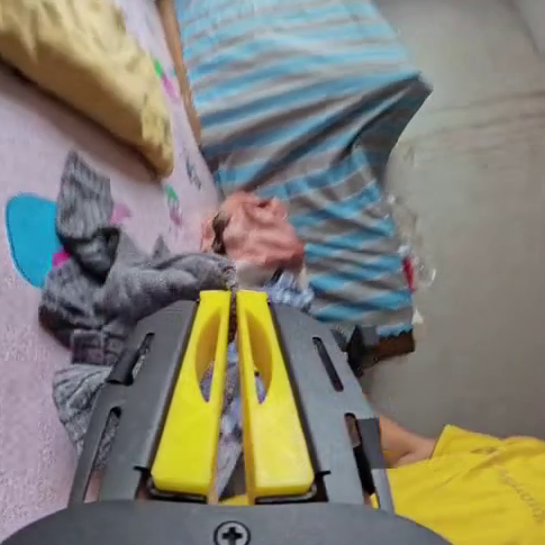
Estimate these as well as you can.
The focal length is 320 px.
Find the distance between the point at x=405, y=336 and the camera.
50.2 inches from the camera.
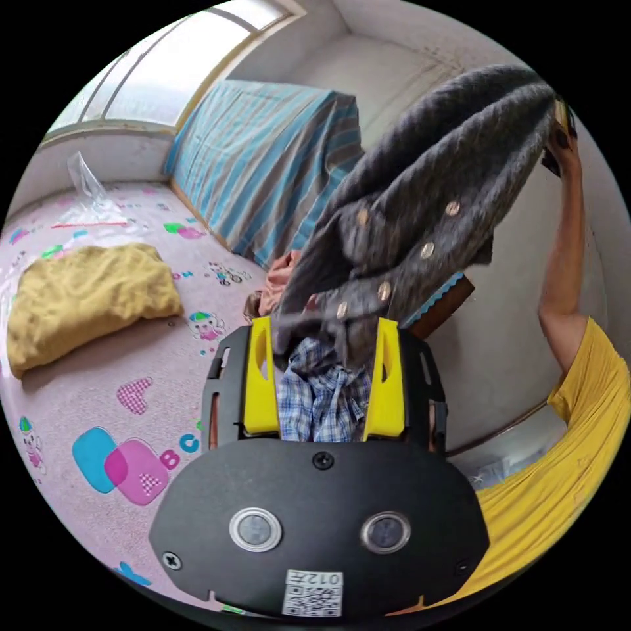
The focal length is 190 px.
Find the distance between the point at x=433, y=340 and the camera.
57.1 inches from the camera.
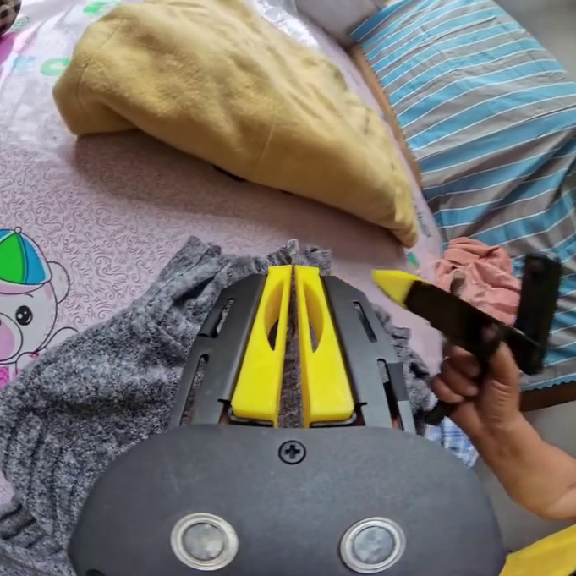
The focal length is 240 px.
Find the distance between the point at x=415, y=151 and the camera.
33.5 inches from the camera.
